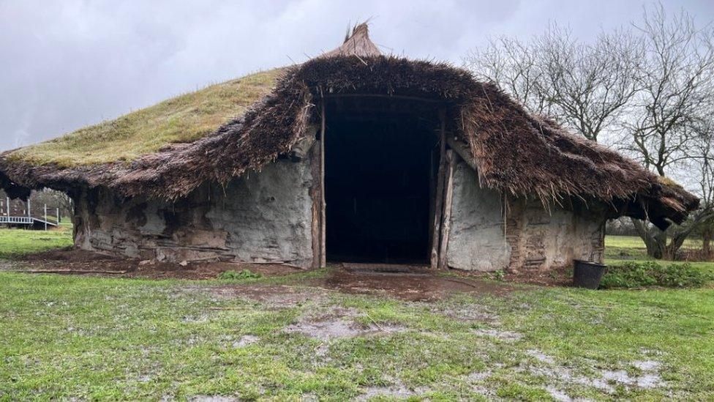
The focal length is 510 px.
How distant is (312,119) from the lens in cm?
984

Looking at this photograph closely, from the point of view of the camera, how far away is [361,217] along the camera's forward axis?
17906mm

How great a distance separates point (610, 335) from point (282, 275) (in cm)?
547

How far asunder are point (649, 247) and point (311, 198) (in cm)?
1539

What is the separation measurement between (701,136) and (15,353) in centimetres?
2063

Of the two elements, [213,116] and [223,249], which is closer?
[223,249]

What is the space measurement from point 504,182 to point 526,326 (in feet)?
13.6

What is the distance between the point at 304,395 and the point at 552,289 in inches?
241

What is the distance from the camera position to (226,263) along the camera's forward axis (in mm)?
9523

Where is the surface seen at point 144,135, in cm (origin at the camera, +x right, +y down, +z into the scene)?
(-543, -168, 1315)

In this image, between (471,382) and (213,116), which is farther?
(213,116)

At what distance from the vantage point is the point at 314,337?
4.48 meters

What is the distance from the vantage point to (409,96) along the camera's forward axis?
10.1 metres

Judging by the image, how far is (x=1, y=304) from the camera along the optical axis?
18.7 feet

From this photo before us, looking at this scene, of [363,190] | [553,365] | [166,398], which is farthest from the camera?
[363,190]

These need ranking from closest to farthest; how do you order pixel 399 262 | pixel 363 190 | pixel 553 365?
pixel 553 365 → pixel 399 262 → pixel 363 190

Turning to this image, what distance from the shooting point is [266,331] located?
461 centimetres

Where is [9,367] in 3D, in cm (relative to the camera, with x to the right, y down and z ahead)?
(-236, 113, 350)

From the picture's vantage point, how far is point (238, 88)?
1645 centimetres

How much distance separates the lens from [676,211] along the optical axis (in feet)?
35.7

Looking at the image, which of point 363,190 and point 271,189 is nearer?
point 271,189

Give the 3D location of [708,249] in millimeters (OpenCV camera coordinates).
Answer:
(12121, 1665, 17750)

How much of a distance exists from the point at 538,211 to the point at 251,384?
779 centimetres
